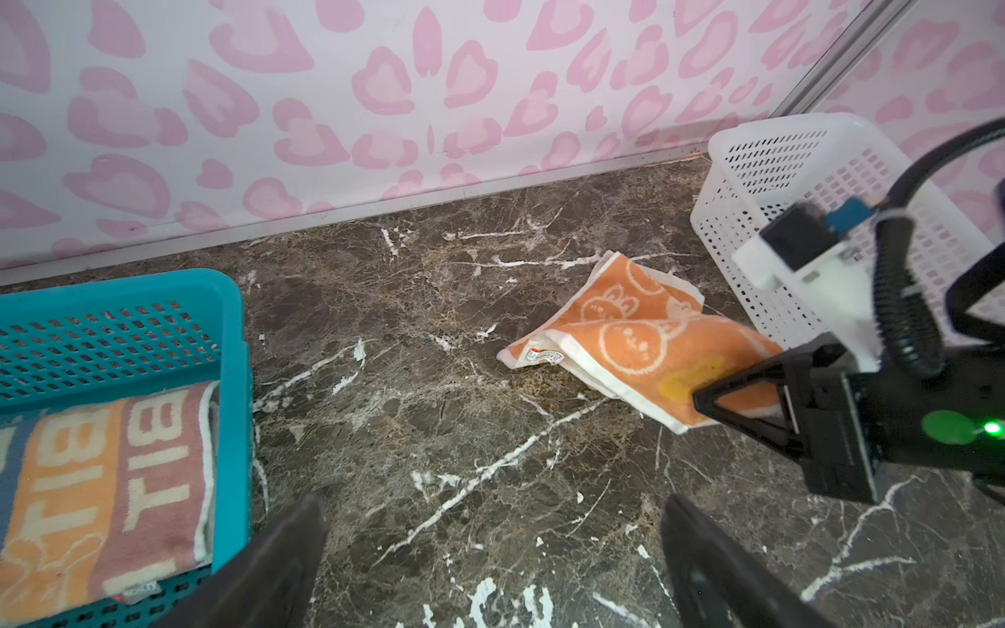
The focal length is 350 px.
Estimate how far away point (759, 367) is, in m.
0.223
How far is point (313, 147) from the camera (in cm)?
37.4
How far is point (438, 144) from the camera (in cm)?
42.2
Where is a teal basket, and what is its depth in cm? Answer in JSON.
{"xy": [102, 341], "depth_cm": 27.6}
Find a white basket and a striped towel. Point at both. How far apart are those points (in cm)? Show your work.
White basket: at (825, 158), depth ≈ 48.0 cm
Striped towel: at (106, 472), depth ≈ 25.9 cm
Offset in the image plane ≈ 80.2 cm
Depth offset = 48.0 − 25.9 = 22.1 cm
Straight-line distance = √(offset in the image plane² + depth offset²) = √(80.2² + 22.1²) = 83.2 cm
